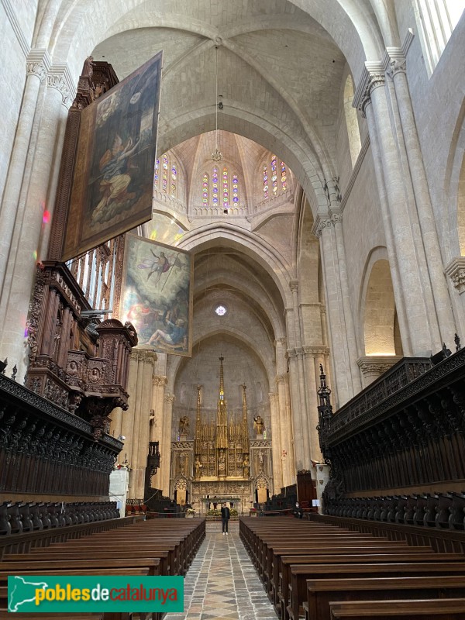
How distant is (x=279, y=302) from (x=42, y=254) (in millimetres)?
19332

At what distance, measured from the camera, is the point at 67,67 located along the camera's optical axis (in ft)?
34.2

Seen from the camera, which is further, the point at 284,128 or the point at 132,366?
the point at 132,366

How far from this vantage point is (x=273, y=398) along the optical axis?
30375 mm

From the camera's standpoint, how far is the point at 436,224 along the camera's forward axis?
851 centimetres

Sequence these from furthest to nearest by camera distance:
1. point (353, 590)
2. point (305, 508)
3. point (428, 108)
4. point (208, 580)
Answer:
point (305, 508)
point (428, 108)
point (208, 580)
point (353, 590)

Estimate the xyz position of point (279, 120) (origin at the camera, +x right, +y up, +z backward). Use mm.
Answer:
(1706, 6895, -16797)

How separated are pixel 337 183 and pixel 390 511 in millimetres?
11201

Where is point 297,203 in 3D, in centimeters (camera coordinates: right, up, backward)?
(307, 499, -2162)

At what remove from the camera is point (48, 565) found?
9.97 feet

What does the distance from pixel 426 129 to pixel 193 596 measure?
8.61 m

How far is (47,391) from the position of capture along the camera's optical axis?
26.7 ft

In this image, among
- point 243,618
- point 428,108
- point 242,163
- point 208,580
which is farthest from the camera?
point 242,163

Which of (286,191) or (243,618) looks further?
(286,191)

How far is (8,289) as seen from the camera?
8.11 m

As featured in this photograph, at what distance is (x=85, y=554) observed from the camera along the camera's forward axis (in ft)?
12.4

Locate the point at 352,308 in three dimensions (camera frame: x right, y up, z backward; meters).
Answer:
(3.50, 0.06, -13.49)

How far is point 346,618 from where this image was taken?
1839 mm

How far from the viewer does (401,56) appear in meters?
9.92

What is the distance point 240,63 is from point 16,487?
1482 cm

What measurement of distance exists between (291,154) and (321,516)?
1198 cm

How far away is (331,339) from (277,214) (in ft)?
37.9

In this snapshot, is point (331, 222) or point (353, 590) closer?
point (353, 590)
